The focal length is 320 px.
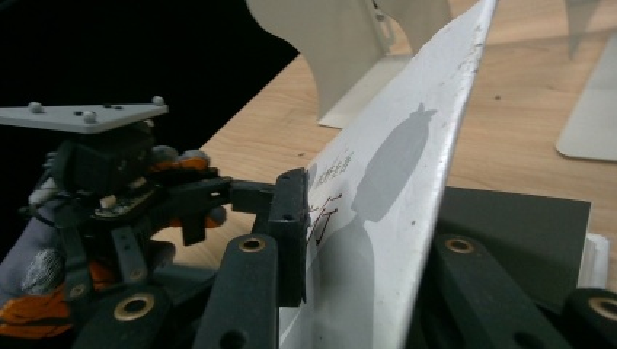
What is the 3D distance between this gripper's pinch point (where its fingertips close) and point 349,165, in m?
0.029

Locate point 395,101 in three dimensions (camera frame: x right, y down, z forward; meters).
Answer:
(0.033, -0.028, 0.120)

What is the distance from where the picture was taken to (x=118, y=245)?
0.505ft

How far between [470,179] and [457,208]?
4.1cm

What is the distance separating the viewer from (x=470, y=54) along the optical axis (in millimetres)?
80

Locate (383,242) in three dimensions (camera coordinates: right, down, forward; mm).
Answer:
(18, 17, 77)

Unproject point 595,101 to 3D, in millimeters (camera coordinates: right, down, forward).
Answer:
(179, -45, 195)

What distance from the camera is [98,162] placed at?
17.0 centimetres

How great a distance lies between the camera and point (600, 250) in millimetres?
143

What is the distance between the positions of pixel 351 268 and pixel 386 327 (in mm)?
22

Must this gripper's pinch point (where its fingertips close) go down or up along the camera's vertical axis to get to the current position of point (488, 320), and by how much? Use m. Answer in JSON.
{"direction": "down", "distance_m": 0.017}

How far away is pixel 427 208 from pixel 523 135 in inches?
7.25

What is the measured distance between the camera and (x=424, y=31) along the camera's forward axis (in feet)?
0.939

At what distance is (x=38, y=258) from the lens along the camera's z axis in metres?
0.168

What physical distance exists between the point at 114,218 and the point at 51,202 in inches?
1.47

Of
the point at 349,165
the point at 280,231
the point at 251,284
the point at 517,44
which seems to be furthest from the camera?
the point at 517,44

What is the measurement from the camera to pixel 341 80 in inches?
14.52

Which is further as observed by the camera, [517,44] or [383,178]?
[517,44]

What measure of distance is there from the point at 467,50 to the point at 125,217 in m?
0.181

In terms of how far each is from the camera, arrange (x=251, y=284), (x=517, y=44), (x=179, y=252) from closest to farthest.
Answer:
(x=251, y=284) → (x=517, y=44) → (x=179, y=252)

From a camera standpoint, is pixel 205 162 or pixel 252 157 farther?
pixel 252 157

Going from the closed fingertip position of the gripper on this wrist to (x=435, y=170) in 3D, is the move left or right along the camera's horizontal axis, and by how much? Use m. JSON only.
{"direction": "right", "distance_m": 0.020}

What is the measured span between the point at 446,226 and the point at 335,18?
271 millimetres

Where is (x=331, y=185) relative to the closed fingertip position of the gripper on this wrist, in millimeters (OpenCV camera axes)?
(2, -1, 39)

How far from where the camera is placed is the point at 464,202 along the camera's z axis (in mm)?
176

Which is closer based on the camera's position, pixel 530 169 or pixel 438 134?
pixel 438 134

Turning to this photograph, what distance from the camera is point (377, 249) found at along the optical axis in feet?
0.255
